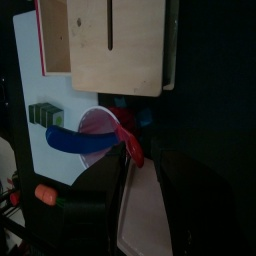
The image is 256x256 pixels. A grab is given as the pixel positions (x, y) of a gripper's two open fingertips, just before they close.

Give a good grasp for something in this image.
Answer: [[54, 183], [57, 206]]

